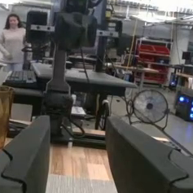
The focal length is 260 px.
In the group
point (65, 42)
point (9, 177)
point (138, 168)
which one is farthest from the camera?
point (65, 42)

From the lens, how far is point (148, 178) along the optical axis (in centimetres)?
7.3

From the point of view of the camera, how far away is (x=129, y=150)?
8.4cm

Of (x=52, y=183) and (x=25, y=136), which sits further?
(x=52, y=183)

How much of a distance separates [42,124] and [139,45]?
4996 millimetres

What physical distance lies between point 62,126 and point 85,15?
1.098 feet

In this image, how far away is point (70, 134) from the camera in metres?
0.74

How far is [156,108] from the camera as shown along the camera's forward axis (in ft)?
12.56

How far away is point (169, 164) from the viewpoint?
71 mm

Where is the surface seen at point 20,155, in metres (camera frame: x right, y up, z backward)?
(-0.021, -0.016, -0.070)

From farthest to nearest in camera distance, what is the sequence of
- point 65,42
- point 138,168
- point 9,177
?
point 65,42 → point 138,168 → point 9,177

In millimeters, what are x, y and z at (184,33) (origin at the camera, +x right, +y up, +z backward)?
(1565, 1144, -5038)

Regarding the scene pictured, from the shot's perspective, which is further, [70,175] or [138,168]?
[70,175]

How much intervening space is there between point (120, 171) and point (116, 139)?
0.01 meters

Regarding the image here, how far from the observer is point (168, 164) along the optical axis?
71 mm

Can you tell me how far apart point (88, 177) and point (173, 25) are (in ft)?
15.89

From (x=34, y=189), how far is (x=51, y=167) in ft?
1.74

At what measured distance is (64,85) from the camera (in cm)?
71.7

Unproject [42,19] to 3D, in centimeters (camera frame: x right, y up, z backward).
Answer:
(-10.6, 15.3, -50.5)

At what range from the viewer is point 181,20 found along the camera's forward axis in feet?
16.27

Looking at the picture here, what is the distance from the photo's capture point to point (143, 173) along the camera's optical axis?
0.249ft

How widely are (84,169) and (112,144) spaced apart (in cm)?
52.7
